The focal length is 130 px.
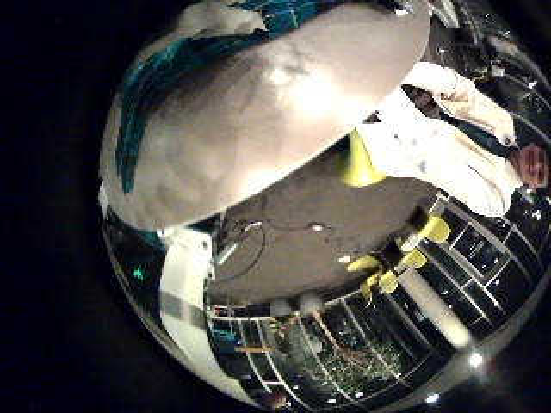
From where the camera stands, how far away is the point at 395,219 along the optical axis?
6.452 feet

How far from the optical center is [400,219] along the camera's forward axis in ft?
6.775

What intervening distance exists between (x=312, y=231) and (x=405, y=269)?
1711 millimetres

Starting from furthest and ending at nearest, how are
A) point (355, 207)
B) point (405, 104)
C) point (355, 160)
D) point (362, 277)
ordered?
point (362, 277)
point (355, 207)
point (355, 160)
point (405, 104)

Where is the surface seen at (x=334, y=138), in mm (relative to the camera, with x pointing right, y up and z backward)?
(5, 46, -132)

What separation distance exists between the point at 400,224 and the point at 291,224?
2.007 meters

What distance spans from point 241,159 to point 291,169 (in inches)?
1.93

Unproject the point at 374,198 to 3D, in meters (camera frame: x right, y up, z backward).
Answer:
(0.518, -0.198, -1.464)

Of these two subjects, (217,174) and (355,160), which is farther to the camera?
(355,160)

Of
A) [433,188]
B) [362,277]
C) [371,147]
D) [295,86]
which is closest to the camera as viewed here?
[295,86]

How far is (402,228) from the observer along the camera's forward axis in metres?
2.308

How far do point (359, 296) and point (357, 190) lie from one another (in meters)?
3.434

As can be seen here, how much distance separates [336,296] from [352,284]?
1.793 feet

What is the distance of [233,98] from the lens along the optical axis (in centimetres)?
7.7

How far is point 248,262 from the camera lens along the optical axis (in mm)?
1169

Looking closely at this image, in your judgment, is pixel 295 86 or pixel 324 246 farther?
pixel 324 246

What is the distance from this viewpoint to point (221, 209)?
11.1 cm

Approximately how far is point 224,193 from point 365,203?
144.9 cm

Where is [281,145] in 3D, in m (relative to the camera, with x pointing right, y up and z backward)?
(-0.045, 0.034, -0.113)

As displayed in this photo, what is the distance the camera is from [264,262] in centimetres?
125.2

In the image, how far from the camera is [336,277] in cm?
219.9

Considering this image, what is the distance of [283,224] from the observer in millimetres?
1103
